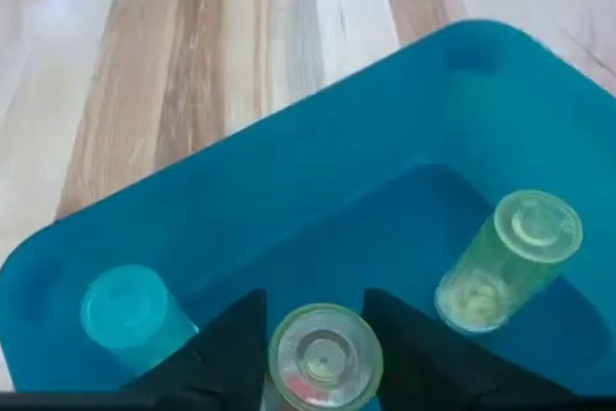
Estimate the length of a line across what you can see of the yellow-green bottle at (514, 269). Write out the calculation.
True size ~ 2.3 cm
Edge pixels: (475, 237), (540, 290)
Apparent size = sqrt((540 - 475)**2 + (290 - 237)**2) = 84 px
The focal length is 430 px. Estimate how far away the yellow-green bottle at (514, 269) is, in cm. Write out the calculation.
Distance from the camera = focal length * true size / apparent size = 430 * 2.3 / 84 = 11.8 cm
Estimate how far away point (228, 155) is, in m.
0.128
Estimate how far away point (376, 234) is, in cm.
18.1
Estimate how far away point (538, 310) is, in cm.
16.4
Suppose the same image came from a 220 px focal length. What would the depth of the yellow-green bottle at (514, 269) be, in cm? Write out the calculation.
Distance from the camera = focal length * true size / apparent size = 220 * 2.3 / 84 = 6.0 cm
